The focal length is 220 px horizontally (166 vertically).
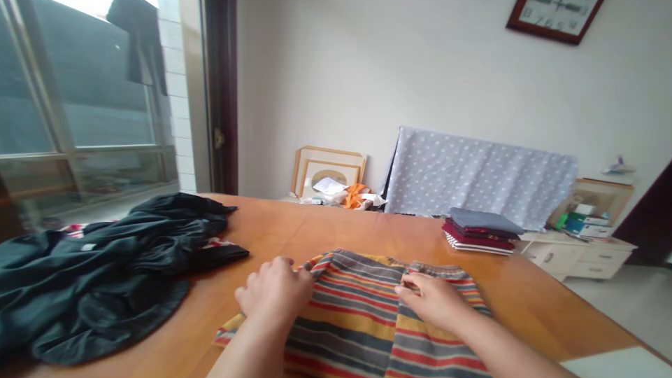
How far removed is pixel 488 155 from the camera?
4.275ft

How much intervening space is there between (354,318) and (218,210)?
57.5 cm

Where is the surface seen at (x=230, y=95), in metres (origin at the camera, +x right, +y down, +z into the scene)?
(-0.528, -0.642, 1.342)

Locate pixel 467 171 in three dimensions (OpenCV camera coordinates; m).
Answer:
(0.877, -0.156, 1.352)

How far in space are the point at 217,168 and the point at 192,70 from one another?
2.016 feet

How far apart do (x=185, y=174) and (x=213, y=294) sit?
140.3 centimetres

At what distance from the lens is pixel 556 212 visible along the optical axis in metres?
1.62

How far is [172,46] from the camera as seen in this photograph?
1.26m

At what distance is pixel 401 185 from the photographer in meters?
1.41

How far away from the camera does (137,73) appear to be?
6.951ft

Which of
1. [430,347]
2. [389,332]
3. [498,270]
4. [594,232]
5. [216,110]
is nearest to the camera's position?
[430,347]

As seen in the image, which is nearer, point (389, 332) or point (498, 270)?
point (389, 332)

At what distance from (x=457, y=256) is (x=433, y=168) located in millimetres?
908

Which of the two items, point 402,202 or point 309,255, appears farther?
point 402,202

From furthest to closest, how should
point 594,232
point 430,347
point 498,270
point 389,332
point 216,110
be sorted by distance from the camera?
point 594,232 → point 216,110 → point 498,270 → point 389,332 → point 430,347

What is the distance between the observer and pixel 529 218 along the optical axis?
1470 millimetres

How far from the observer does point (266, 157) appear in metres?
1.82

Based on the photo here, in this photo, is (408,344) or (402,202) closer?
(408,344)

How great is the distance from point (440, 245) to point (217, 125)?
1351 millimetres

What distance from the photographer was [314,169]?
5.549 ft

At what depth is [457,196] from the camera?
1416 millimetres

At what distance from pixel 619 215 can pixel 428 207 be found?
1.93m

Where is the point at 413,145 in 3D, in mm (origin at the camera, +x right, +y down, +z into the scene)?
(480, -355, 1321)
